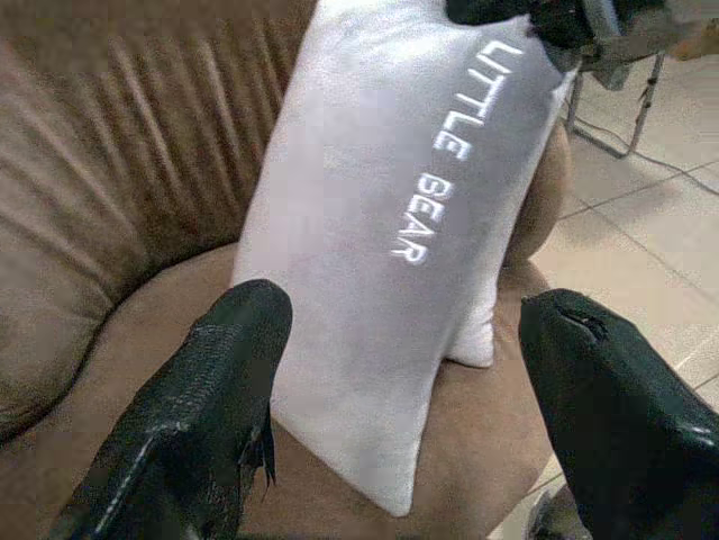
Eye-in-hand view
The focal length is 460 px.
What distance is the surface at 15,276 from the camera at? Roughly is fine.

Approximately 47 cm

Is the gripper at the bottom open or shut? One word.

Open

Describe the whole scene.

A pale grey pillow with white lettering rests on a brown upholstered seat. Two black gripper fingers reach in from the bottom, and another dark gripper-like device is at the pillow's top edge. A light tiled floor with a metal frame and a cable is visible on the right.

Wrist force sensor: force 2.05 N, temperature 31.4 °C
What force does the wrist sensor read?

The wrist sensor reads a force of 2.05 N.

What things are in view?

Pillow, brown sofa, tiled floor, metal legs, cable, black grippers

